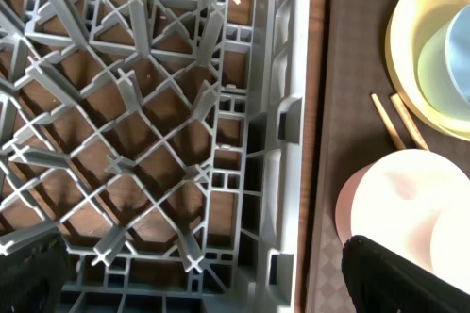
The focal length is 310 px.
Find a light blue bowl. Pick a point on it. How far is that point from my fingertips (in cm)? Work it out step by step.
Where the fingertips would meet: pixel (199, 252), depth ≈ 9.5 cm
Light blue bowl: pixel (461, 54), depth ≈ 30.9 cm
Forward = object depth - fingertip depth = 30.9 - 9.5 = 21.4 cm
Right of the fingertips ≈ 26.4 cm
Down from the fingertips ≈ -12.5 cm
Total distance = √(forward² + right² + down²) = √(21.4² + 26.4² + (-12.5)²) = 36.2 cm
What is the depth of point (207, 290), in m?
0.26
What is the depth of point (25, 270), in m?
0.07
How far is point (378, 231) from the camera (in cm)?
23.4
